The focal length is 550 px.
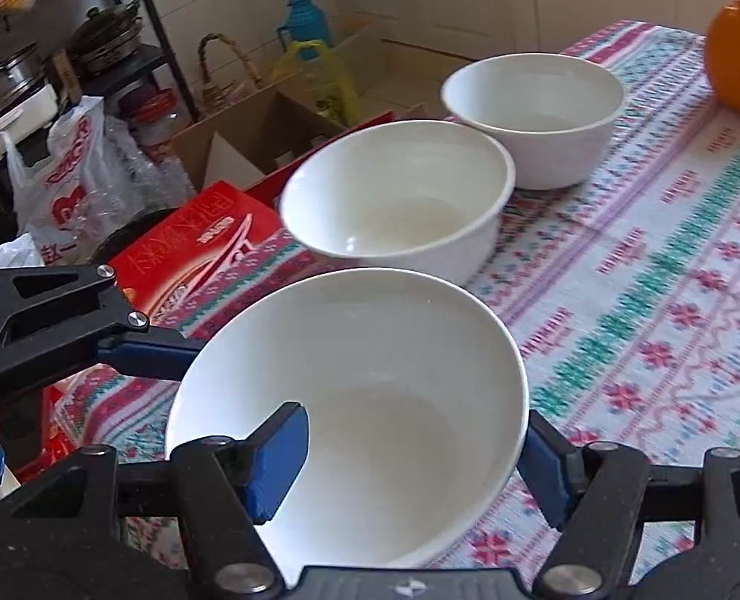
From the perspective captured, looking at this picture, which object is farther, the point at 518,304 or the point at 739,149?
the point at 739,149

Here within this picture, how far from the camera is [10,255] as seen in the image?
2.135ft

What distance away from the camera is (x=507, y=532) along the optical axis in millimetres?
188

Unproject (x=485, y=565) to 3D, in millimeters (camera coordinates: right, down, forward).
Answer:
(40, 97, 182)

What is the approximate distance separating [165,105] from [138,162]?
1.089 feet

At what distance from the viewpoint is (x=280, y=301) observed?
179mm

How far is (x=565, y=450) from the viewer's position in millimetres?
107

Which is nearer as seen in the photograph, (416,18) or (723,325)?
(723,325)

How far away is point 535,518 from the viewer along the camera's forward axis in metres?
0.187

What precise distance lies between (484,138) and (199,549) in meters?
0.250

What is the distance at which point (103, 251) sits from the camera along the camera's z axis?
946 millimetres

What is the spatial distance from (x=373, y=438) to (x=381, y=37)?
1.752 metres

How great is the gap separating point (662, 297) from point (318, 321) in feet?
0.561

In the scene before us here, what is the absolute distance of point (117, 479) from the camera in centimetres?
8.6

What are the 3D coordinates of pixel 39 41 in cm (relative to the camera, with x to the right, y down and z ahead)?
(-94.2, -71.2, 122.8)

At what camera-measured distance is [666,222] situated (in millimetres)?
273

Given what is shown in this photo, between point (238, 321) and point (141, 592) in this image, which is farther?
point (238, 321)

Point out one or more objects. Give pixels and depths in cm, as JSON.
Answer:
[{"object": "bowl", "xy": [370, 412], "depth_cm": 17.4}]
